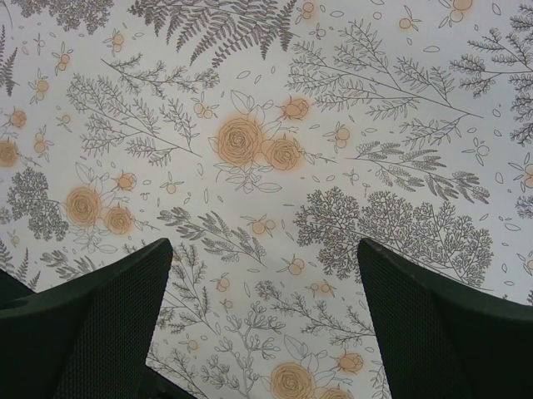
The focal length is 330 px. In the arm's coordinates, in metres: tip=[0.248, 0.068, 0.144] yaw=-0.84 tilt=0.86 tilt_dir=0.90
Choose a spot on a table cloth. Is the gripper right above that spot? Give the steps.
Table cloth: pixel (261, 133)
Spot straight below the gripper: (297, 221)
Offset right in the image: about -0.030 m
Offset up in the image: about 0.077 m
Image right, in the arm's axes = (cos(yaw), sin(yaw)) = (cos(-0.84), sin(-0.84)) = (0.667, -0.745)
Image up, in the arm's axes = (-sin(yaw), cos(yaw)) = (0.745, 0.667)
Move = offset right * image right + offset up * image up = -0.030 * (0.667, -0.745) + 0.077 * (0.745, 0.667) = (0.037, 0.074) m
Target = tip + move = (0.248, 0.068) + (0.037, 0.074) = (0.285, 0.142) m
Distance to move = sqrt(0.037^2 + 0.074^2) = 0.083 m
Lined up (within 0.02 m)? 0.083 >= 0.02, so no
